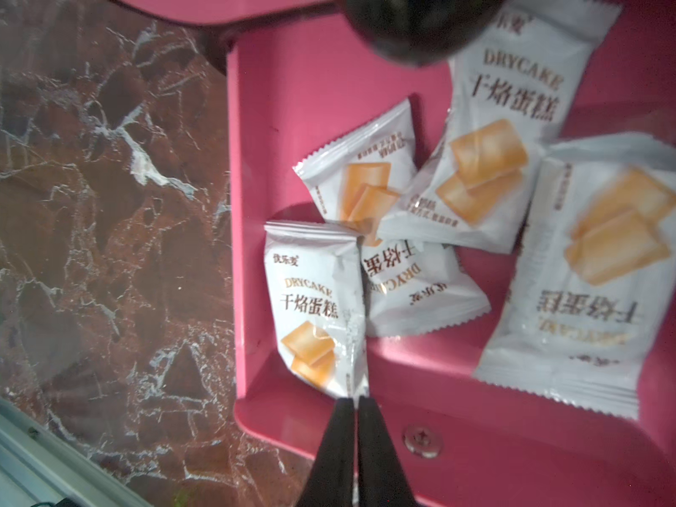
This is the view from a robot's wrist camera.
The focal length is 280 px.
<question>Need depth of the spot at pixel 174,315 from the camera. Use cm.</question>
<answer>21.2 cm.</answer>
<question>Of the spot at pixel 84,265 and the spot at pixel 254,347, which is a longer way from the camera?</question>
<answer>The spot at pixel 84,265 lies farther out.</answer>
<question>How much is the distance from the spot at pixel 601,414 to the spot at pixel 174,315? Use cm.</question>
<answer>They're about 24.4 cm apart.</answer>
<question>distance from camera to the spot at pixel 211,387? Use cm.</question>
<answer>20.3 cm, roughly.</answer>
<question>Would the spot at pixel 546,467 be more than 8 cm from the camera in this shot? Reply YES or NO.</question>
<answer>YES</answer>
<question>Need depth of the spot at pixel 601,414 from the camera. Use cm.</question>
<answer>It's roughly 10.4 cm from the lens.</answer>
